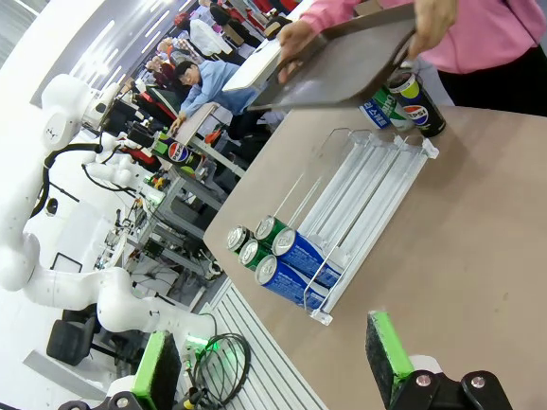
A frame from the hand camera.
Horizontal move in the image needed to bring the black can at (406, 89) to the Pepsi can at (275, 275): left.
Carrying the blue can at (292, 248) to the black can at (406, 89) means a horizontal move to the right in the frame.
Horizontally in the image, the green can at (253, 253) is, relative to the rack at (345, 198), to the left.
The black can at (406, 89) is the target; the vertical direction the green can at (253, 253) needs to travel in the image is up.
Considering only the image's vertical axis, the way the Pepsi can at (275, 275) lies from the rack at (345, 198) is down.
